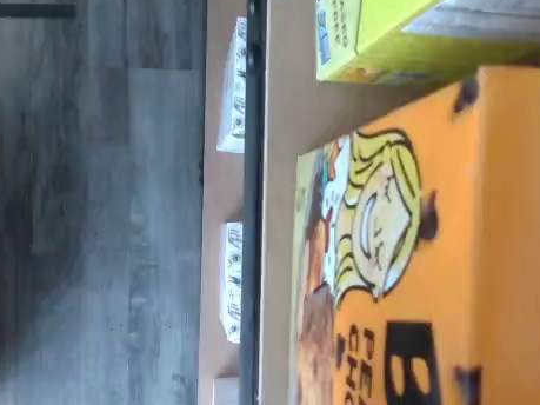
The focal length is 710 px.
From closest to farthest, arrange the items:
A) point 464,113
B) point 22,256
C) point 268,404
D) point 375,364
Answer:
point 464,113, point 375,364, point 268,404, point 22,256

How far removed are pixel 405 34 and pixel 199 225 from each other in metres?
0.79

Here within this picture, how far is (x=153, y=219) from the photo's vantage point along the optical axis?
3.135ft

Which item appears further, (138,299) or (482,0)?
(138,299)

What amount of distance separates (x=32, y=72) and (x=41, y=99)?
3.7cm

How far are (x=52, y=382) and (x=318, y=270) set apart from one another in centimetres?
81.3

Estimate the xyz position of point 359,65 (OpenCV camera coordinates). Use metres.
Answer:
(0.029, -0.044, 0.228)

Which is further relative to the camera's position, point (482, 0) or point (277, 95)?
point (277, 95)

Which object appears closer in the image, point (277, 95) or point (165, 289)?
point (277, 95)

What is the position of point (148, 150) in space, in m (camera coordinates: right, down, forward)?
(-0.163, -0.070, 0.960)

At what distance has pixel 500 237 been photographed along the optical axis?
0.350 feet

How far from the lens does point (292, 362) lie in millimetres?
234

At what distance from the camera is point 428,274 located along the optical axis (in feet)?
0.39

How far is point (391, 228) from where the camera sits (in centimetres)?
14.1

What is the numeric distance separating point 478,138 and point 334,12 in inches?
5.18

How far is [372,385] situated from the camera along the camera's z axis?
0.472 feet

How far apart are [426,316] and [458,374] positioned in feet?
0.05

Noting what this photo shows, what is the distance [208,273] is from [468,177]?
79.2 cm

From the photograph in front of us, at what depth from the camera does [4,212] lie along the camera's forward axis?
932 mm

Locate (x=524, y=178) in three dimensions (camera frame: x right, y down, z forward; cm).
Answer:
(3.9, -0.4, 10.7)

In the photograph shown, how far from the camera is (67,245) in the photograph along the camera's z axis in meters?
0.94

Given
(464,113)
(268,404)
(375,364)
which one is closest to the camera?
(464,113)

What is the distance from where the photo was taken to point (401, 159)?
14.0 centimetres
